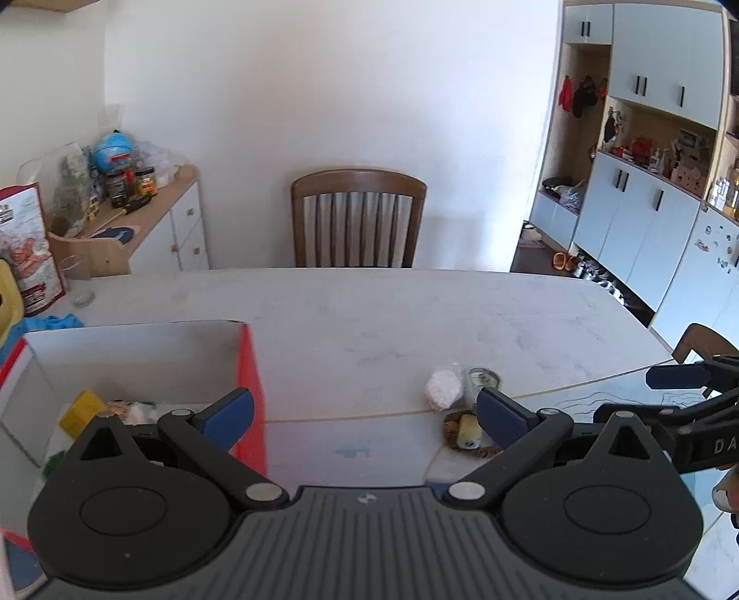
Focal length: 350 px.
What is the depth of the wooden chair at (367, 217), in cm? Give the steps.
Actual size ≈ 43.7 cm
Edges: (291, 217), (421, 218)
Size in pixels = √((421 - 291)² + (218 - 217)²) = 130 px
Distance = focal length × actual size / size in pixels = 350 × 43.7 / 130 = 117.7 cm
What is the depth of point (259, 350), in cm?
41.7
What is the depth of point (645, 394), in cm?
38.1
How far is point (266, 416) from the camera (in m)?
0.339
